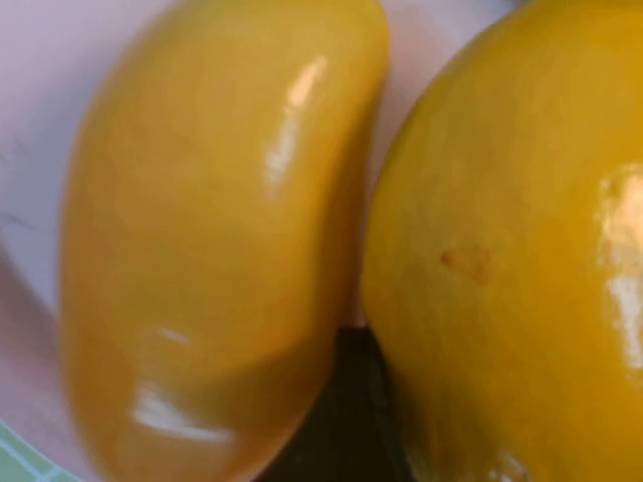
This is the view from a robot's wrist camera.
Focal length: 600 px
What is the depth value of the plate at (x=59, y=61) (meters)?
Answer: I'd estimate 0.150 m.
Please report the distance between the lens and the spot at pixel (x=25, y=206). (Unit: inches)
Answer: Around 6.5 in.
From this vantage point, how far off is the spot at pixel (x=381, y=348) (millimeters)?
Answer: Roughly 100 mm from the viewpoint.
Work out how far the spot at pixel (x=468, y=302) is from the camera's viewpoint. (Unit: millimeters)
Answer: That's 85 mm.
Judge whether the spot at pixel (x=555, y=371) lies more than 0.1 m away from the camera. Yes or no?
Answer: no
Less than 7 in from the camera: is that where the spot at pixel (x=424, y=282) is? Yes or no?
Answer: yes
